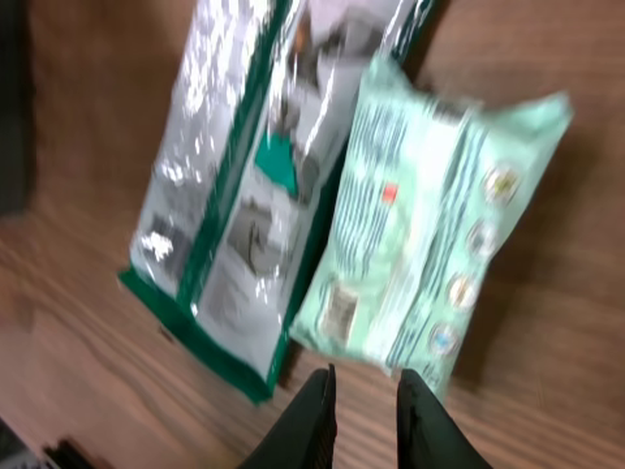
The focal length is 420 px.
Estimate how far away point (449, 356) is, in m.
0.15
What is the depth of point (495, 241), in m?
0.14
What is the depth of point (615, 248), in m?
0.14
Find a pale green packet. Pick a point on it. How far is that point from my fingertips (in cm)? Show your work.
Where the fingertips would meet: at (364, 388), depth ≈ 9.5 cm
Pale green packet: at (445, 160), depth ≈ 14.2 cm
Ahead = object depth - fingertip depth = 14.2 - 9.5 = 4.7 cm
Right of the fingertips ≈ 2.7 cm
Down from the fingertips ≈ -5.9 cm
Distance = √(ahead² + right² + down²) = √(4.7² + 2.7² + (-5.9)²) = 8.0 cm
